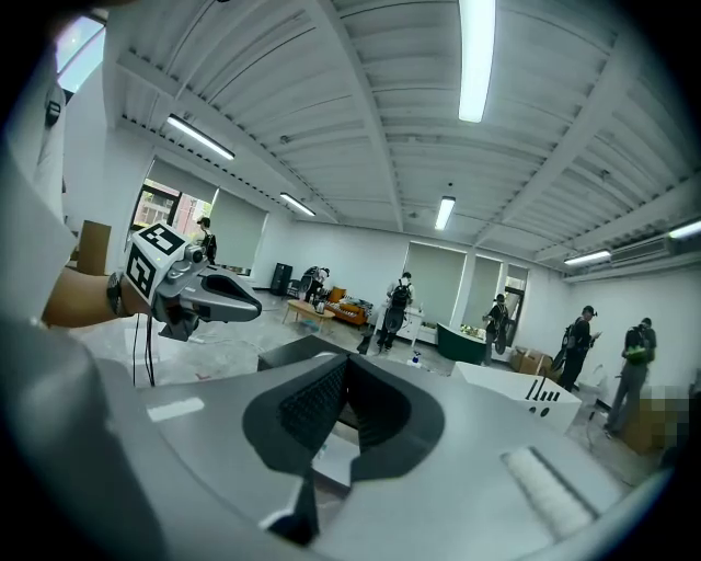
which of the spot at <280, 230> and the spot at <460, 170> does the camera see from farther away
spot at <280, 230>
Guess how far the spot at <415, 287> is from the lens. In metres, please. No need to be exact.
4.3
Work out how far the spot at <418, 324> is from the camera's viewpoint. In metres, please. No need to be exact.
3.6
